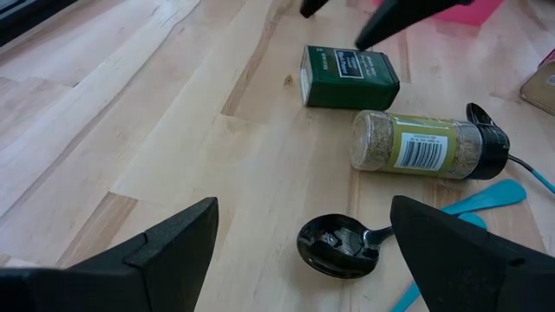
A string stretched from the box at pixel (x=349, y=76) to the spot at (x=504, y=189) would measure 155 mm.
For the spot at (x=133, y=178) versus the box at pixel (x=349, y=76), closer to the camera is the spot at (x=133, y=178).
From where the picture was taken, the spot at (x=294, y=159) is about 224 mm away.
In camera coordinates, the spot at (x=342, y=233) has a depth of 166 mm.
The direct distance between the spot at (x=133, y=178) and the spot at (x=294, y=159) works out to 119 mm.
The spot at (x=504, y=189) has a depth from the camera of 224 mm.
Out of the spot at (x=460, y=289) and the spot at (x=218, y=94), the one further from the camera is the spot at (x=218, y=94).
